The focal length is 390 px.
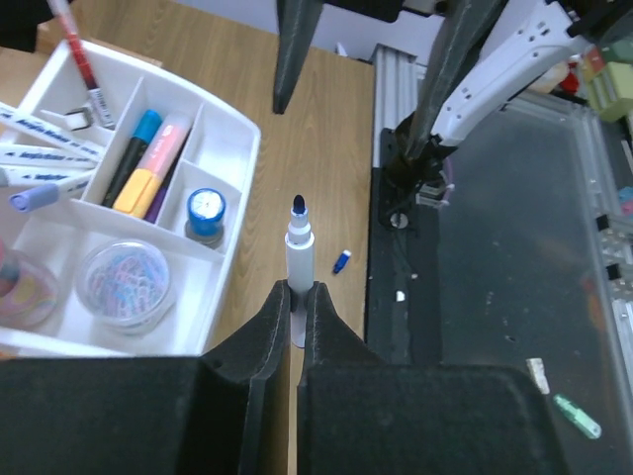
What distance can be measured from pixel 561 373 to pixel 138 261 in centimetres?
68.3

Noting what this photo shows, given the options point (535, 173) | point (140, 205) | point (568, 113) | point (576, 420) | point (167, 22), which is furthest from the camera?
point (568, 113)

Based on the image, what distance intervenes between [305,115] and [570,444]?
2.259 feet

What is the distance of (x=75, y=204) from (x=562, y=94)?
3.548ft

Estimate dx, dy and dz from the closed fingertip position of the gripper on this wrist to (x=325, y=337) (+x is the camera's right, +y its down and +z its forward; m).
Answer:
(0.008, 0.004, -0.058)

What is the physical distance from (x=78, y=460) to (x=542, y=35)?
0.545 meters

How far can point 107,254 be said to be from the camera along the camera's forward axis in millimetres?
263

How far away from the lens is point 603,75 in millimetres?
1721

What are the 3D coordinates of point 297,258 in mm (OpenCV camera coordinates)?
(-7, 5, 121)

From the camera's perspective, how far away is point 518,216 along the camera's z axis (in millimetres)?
749

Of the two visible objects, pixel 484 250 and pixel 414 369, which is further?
pixel 484 250

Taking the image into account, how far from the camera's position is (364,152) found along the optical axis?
694 mm

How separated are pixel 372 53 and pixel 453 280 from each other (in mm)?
507

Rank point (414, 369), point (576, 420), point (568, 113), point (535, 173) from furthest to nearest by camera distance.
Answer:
point (568, 113) → point (535, 173) → point (576, 420) → point (414, 369)

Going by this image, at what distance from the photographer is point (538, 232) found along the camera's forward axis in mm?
749

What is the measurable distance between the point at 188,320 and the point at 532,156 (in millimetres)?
806

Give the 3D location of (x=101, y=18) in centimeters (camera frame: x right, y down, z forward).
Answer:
(-36.1, -37.1, 63.5)

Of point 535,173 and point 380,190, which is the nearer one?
point 380,190

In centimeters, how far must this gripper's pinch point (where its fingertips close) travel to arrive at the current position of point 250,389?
10.2

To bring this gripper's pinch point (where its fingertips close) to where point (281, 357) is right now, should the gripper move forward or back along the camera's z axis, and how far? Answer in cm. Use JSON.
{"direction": "back", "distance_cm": 6.9}

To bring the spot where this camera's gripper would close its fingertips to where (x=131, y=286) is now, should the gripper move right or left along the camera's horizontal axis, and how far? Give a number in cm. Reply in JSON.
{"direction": "left", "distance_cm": 12.3}

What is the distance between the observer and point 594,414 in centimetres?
63.4

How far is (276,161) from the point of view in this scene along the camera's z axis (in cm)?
63.2

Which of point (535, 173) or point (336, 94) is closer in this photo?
point (336, 94)

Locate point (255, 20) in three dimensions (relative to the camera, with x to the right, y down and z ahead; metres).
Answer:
(-0.123, -0.429, 0.742)

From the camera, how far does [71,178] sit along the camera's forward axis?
0.263 metres

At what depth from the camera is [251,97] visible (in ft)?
2.185
